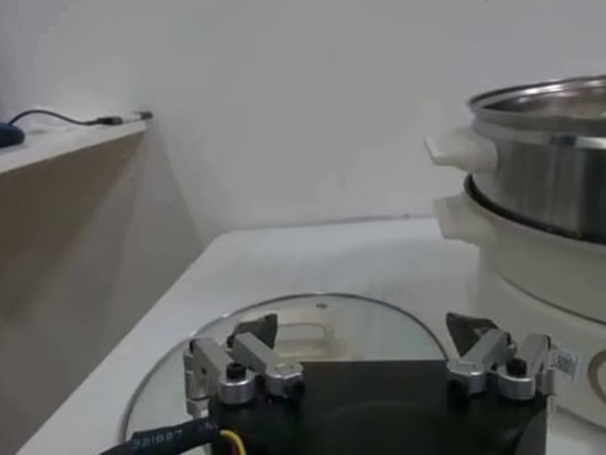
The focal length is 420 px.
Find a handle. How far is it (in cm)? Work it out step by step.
Position in the image: (458, 148)
Edge pixels: (426, 149), (495, 149)
Span in pixels = 495 - 426 = 69 px
True span ~ 5.3 cm
Distance from the camera = focal length * true span / span in pixels = 420 * 5.3 / 69 = 32.3 cm
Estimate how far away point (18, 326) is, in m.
0.85
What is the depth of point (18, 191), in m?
0.74
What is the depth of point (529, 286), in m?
0.31
